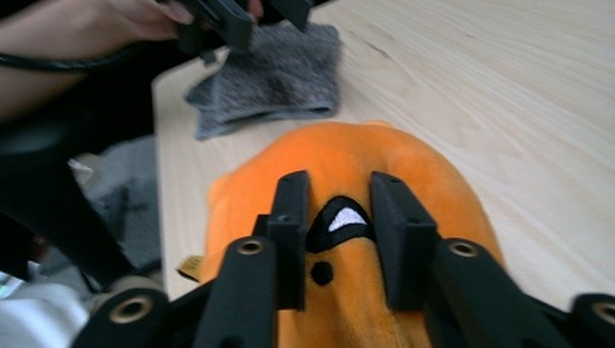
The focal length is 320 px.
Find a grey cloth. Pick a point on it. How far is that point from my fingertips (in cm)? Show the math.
Where the fingertips would meet: pixel (332, 192), depth ~ 11.2 cm
Grey cloth: pixel (271, 83), depth ~ 30.0 cm
Forward = object depth - fingertip depth = 30.0 - 11.2 = 18.8 cm
Right of the fingertips ~ -4.2 cm
Down from the fingertips ~ -9.3 cm
Straight-line distance = sqrt(forward**2 + right**2 + down**2) = sqrt(18.8**2 + (-4.2)**2 + (-9.3)**2) = 21.4 cm
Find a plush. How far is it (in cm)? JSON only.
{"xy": [338, 150], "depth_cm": 9.7}
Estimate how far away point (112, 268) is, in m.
0.457
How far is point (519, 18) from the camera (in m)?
0.324
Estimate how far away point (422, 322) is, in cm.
7.2
